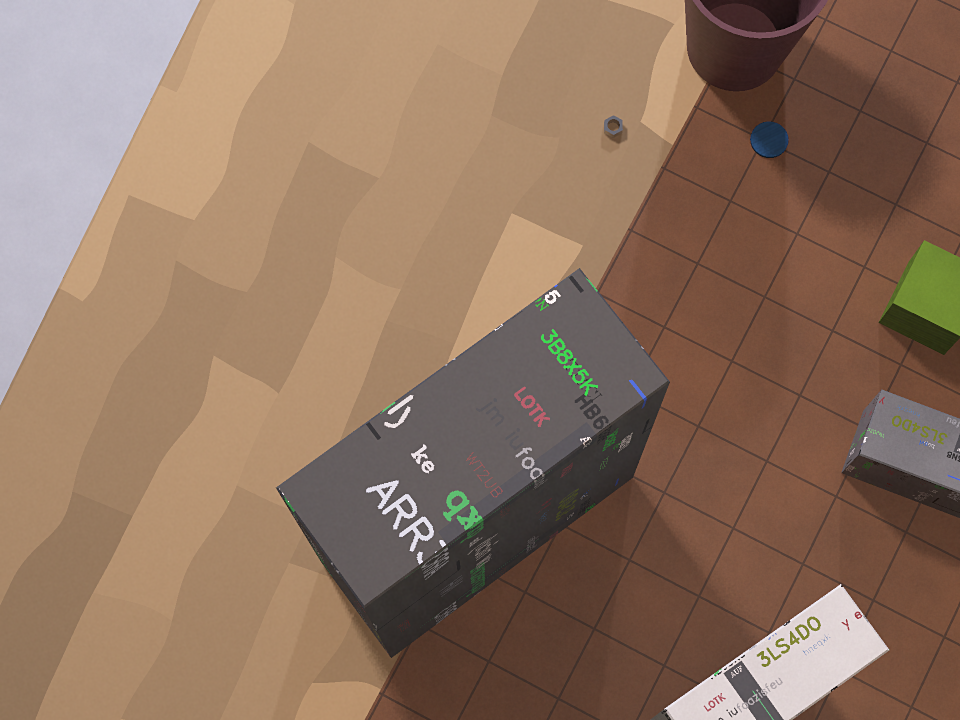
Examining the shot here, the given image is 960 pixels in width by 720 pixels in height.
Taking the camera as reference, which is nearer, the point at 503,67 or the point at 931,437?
the point at 931,437

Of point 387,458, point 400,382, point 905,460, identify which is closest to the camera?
point 387,458

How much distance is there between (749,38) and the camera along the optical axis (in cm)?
92.3

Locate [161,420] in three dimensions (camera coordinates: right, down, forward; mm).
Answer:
(-163, 31, 975)

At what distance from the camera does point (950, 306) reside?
0.947m

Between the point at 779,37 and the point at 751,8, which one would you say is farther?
the point at 751,8

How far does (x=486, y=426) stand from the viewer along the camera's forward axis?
0.758 metres

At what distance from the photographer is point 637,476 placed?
37.96 inches

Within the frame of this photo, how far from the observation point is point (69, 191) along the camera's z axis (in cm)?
194.2

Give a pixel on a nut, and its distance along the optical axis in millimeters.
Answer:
(617, 122), 1010 millimeters

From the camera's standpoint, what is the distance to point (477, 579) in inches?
35.41

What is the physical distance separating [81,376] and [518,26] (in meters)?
0.298

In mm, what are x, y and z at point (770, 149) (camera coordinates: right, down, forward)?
(153, -111, 1005)

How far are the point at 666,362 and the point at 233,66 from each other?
0.922 feet

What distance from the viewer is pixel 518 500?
0.767 metres

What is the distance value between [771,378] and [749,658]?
244 mm

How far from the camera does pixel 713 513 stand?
959mm

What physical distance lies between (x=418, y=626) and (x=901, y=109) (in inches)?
14.88

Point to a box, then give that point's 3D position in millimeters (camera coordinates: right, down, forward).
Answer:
[480,462], at (0, 41, 754)
